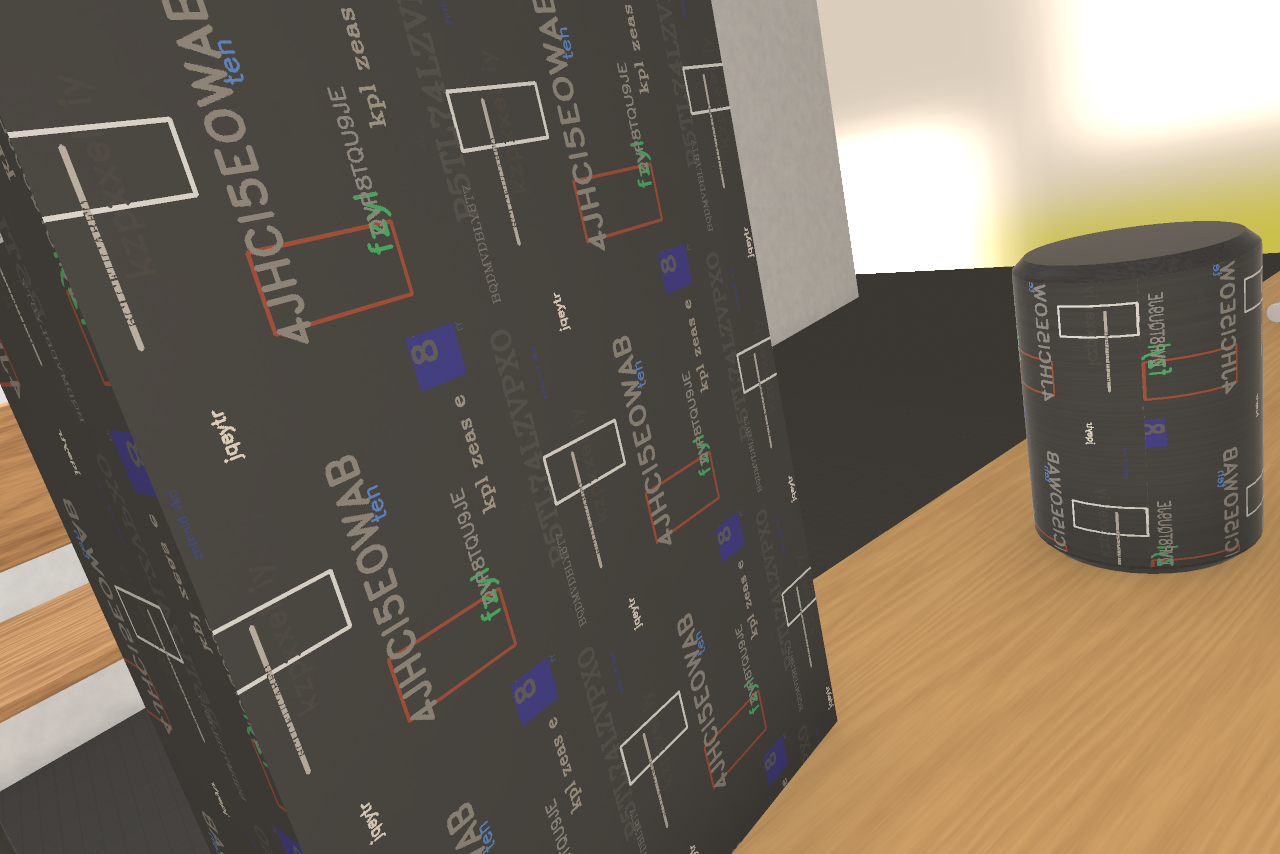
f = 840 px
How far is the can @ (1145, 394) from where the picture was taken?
It's roughly 27.1 centimetres from the lens.

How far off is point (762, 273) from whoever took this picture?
Its depth is about 433.4 centimetres.

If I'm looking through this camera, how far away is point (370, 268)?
13.5 centimetres or so.

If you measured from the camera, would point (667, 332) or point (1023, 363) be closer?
Pretty sure it's point (667, 332).

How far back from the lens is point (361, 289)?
Roughly 13.4 centimetres.

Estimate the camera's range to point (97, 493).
Around 13.1 centimetres.

